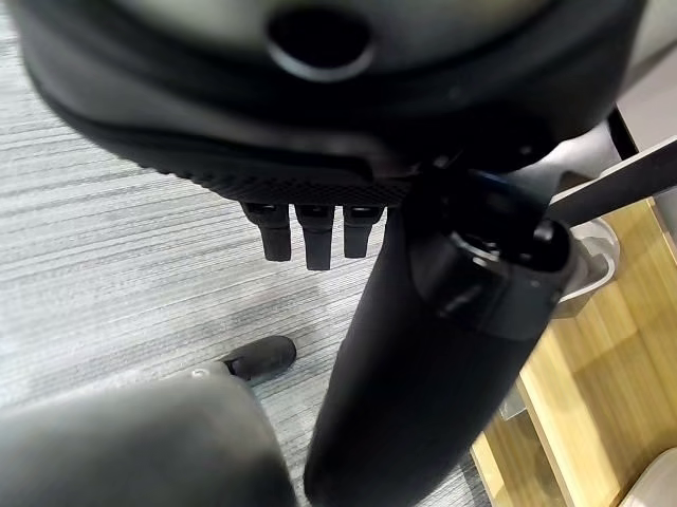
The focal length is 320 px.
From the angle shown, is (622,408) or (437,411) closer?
(437,411)

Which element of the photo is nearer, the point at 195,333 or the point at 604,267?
the point at 604,267

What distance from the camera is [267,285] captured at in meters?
0.554

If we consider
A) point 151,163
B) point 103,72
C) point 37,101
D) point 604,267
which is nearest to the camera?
point 103,72

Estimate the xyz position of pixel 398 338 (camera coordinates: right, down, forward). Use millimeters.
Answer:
(9, 15, 67)

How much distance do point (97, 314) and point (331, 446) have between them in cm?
55.7

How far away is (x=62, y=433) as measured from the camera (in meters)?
0.162

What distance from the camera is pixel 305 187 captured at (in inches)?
2.98

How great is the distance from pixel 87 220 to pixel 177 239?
13.2 cm

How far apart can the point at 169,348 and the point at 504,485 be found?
1.943 feet

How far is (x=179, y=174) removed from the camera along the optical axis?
0.240 feet

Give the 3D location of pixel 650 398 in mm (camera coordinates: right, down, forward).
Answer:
(393, 175, 422)

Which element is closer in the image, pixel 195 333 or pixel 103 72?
pixel 103 72

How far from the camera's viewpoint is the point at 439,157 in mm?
61

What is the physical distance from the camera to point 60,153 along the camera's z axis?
0.504 m

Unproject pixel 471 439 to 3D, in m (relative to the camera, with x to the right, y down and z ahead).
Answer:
(0.026, 0.039, 0.072)

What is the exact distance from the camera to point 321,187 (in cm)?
7.4

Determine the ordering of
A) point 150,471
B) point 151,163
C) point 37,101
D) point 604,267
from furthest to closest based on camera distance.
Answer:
1. point 37,101
2. point 604,267
3. point 150,471
4. point 151,163

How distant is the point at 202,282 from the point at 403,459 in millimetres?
525

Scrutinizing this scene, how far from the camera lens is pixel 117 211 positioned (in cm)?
51.3

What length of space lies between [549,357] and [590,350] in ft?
0.216

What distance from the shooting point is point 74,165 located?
1.662ft

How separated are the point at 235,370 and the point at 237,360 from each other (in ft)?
0.047
